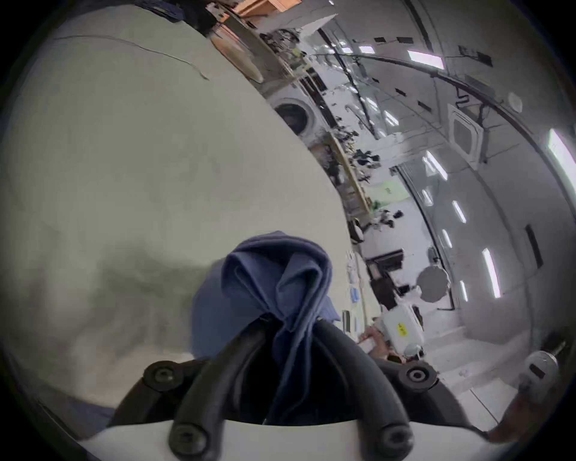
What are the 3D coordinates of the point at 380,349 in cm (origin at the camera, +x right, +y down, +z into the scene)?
(20.0, 25.7, 27.8)

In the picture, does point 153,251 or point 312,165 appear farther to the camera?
point 312,165

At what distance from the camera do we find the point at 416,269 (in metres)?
6.449

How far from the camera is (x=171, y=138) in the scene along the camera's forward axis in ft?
0.761

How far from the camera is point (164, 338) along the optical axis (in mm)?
149

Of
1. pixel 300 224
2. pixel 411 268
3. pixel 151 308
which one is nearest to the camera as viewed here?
pixel 151 308

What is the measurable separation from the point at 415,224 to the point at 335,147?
7875 mm

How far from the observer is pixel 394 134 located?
542.6 centimetres

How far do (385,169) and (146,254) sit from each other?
7.904 meters

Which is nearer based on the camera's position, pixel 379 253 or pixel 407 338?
pixel 407 338

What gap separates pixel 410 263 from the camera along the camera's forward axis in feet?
21.868

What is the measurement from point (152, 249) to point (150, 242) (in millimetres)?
10

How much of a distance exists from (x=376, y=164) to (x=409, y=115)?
2.984 m

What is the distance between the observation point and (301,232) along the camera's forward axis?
57.8cm

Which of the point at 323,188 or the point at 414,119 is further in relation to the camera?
the point at 414,119

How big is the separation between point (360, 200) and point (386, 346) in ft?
7.347

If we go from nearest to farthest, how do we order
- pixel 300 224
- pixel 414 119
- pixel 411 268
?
pixel 300 224 → pixel 414 119 → pixel 411 268

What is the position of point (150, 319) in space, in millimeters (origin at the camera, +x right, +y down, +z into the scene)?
(-168, 108, 145)

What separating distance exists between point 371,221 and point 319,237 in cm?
402.7

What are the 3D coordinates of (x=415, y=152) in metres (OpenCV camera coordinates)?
(5.266, -3.277, 5.326)

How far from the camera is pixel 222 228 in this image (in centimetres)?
29.9

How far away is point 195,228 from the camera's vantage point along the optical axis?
0.250 m

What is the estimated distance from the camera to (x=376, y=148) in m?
5.778
